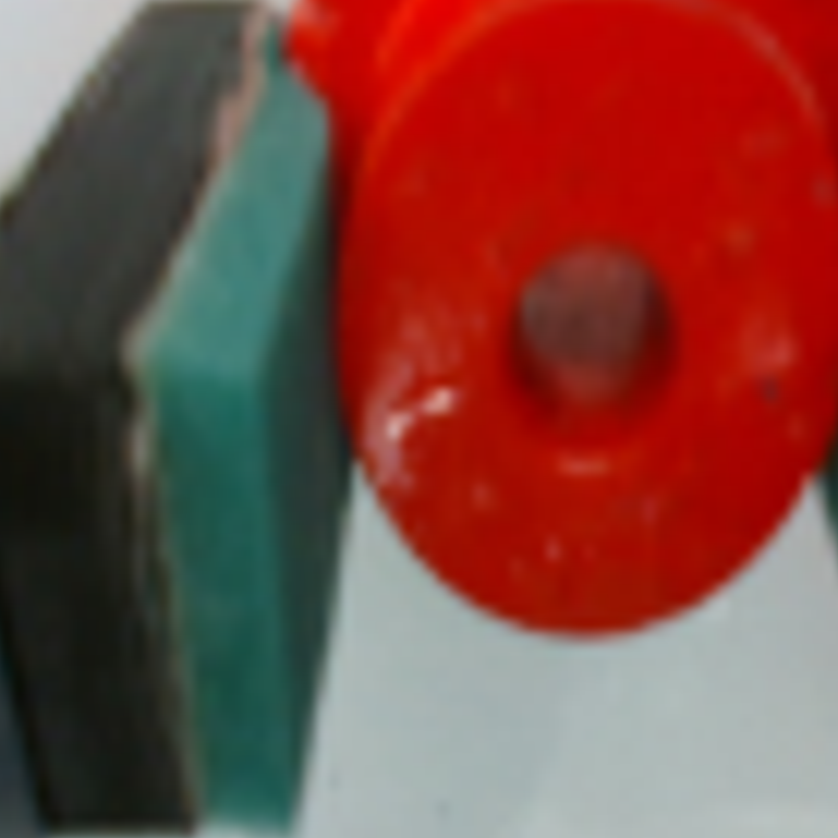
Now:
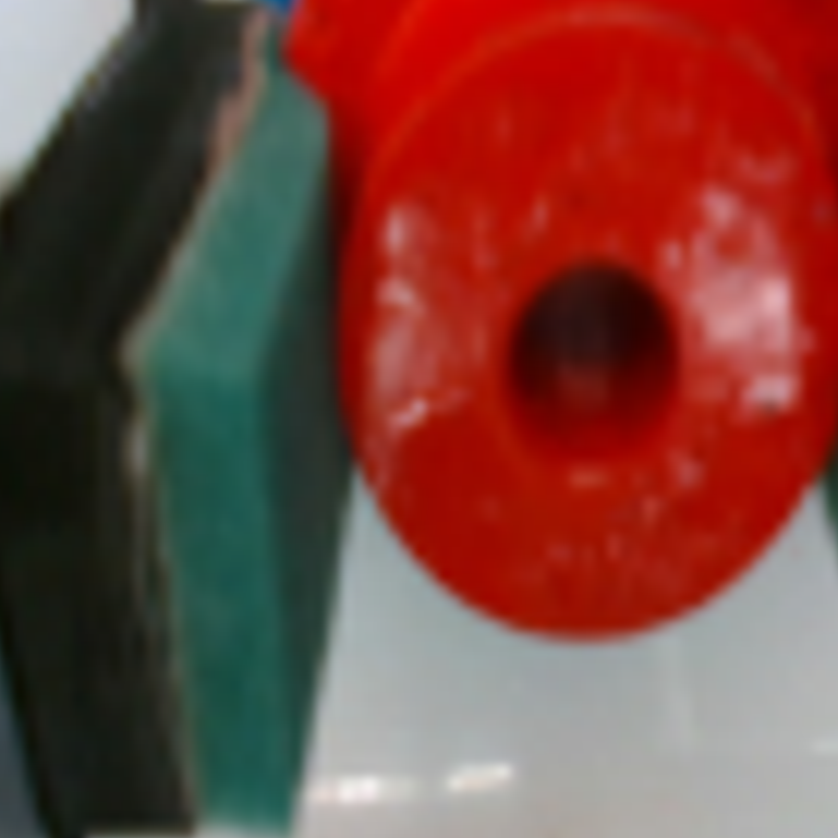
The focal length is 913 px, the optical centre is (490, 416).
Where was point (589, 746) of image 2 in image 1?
out of view
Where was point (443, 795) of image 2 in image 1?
out of view
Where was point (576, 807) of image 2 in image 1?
out of view
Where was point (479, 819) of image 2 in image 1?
out of view
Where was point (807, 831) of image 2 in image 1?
out of view
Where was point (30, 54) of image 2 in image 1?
out of view
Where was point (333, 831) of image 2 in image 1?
out of view
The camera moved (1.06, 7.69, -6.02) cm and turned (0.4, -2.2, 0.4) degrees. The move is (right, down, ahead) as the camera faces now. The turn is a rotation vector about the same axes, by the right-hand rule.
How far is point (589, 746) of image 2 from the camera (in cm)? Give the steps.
Match in image 1: out of view, so can't triangulate
Depth by eye ≈ 41.5 cm
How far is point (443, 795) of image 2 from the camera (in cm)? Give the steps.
Match in image 1: out of view, so can't triangulate
Depth by eye ≈ 42.2 cm
